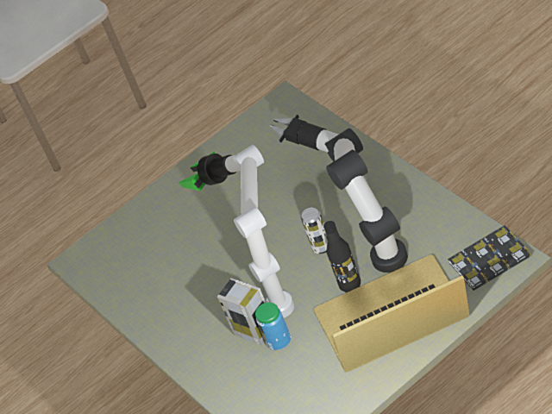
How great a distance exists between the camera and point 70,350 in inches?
213.96

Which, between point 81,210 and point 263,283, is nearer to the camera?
point 263,283

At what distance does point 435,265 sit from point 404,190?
0.980 feet

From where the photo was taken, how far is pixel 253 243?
4221 millimetres

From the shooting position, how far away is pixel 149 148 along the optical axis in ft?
19.57

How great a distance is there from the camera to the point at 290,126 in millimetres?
4710

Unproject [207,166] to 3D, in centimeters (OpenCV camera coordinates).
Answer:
(-17.8, -10.4, 447.8)

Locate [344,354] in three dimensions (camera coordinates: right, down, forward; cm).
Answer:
(16.6, 35.6, 418.3)

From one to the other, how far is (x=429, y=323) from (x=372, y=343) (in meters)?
0.15

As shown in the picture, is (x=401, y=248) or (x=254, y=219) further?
(x=401, y=248)

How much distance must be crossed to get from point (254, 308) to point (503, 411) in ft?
3.06

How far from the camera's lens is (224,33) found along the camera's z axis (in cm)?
627.3

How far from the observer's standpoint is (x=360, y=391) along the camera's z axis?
13.863ft

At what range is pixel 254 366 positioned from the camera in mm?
4363

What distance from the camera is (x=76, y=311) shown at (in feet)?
18.17

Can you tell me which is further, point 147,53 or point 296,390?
point 147,53

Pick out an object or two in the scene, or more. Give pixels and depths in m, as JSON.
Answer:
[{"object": "bottle", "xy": [341, 260], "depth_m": 4.353}, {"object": "laptop", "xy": [395, 320], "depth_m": 4.144}]

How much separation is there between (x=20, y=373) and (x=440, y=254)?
1614 mm
